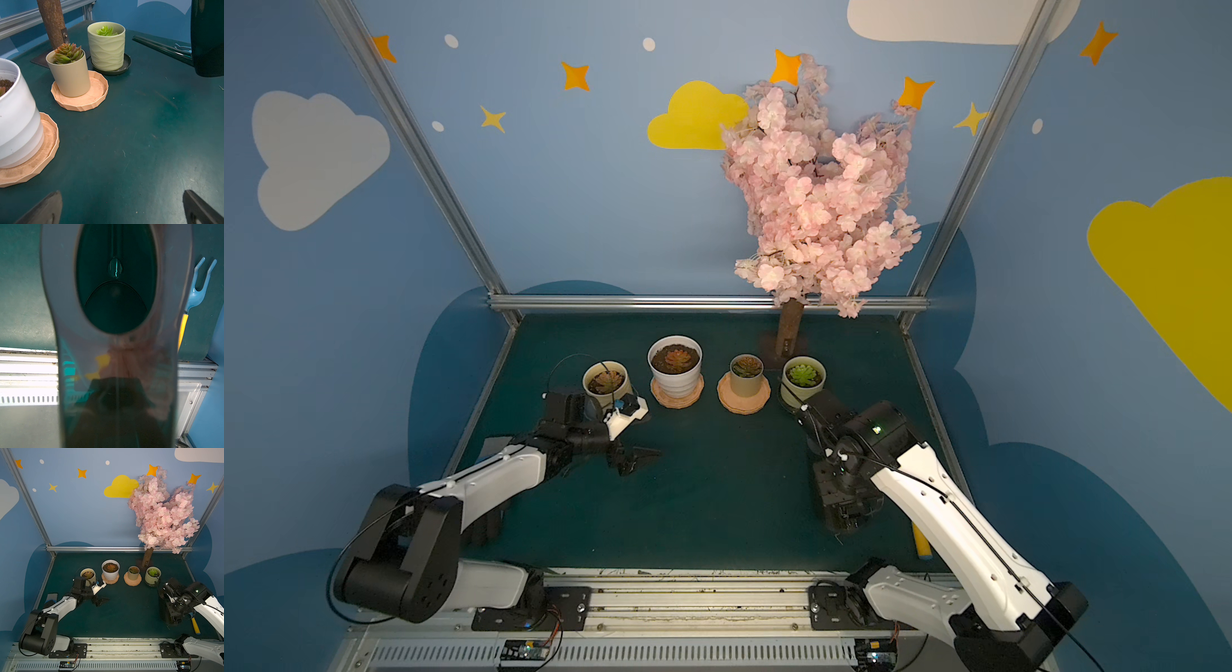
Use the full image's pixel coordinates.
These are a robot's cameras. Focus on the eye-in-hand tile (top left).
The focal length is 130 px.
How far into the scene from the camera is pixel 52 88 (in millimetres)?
321

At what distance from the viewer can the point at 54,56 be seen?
28.5cm

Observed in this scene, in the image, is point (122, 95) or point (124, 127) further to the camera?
point (122, 95)

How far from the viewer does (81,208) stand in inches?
7.33

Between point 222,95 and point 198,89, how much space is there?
0.209 feet

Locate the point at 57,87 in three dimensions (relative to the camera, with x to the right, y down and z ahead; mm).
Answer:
(-139, -57, 341)

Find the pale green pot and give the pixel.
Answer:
(107, 48)

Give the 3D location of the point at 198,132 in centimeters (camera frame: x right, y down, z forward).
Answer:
(19.5, 4.3, 26.1)

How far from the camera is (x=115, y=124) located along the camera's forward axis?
283mm

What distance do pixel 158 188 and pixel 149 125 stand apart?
0.397 feet

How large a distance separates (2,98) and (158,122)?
0.874 feet

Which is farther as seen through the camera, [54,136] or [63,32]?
[63,32]

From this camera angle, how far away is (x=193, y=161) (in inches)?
8.75

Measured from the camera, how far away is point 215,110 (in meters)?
0.30

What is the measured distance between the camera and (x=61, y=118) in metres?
0.30

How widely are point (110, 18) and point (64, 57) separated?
1.697ft

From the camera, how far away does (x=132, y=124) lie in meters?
0.28

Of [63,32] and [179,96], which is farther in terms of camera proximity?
[63,32]
